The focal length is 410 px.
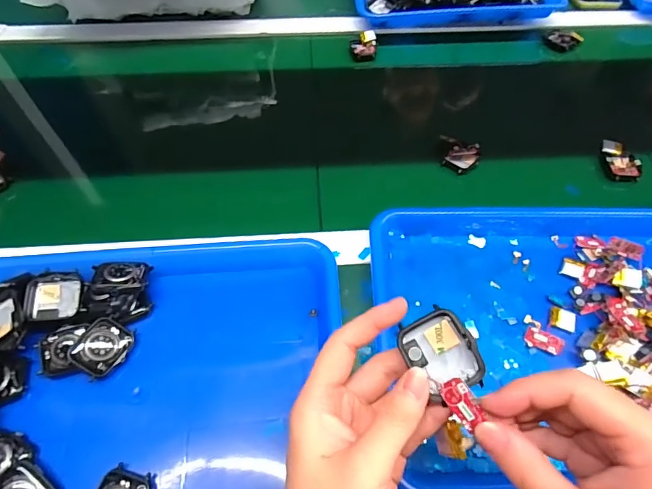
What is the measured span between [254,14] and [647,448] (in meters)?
0.761

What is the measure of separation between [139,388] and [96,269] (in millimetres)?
112

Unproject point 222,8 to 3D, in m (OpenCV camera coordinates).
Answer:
(-0.166, -0.383, 0.668)

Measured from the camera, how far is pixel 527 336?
0.350 m

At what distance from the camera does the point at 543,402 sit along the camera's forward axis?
0.630 ft

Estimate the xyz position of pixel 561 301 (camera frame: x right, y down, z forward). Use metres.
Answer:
(0.218, 0.053, 0.369)

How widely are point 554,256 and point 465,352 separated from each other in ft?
0.763

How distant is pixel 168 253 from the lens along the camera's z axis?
1.278 feet

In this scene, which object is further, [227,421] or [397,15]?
[397,15]

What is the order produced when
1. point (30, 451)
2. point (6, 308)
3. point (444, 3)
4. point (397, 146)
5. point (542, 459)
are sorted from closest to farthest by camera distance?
point (542, 459), point (30, 451), point (6, 308), point (444, 3), point (397, 146)

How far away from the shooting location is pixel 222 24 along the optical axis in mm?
670

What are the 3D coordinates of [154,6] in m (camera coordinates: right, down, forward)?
(-0.268, -0.373, 0.651)

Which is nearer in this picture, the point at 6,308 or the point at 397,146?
the point at 6,308

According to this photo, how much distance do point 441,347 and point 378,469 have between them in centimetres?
7.4

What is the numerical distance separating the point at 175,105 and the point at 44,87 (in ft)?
2.669

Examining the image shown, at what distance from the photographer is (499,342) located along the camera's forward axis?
0.349 meters

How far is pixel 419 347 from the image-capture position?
0.748ft

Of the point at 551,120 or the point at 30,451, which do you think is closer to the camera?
the point at 30,451

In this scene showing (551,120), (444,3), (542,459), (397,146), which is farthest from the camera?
(551,120)

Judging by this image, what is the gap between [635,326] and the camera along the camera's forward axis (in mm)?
323

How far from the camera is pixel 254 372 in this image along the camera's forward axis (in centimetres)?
35.1

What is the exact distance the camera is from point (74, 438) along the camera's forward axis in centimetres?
31.6

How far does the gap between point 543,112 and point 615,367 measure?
4.566 feet
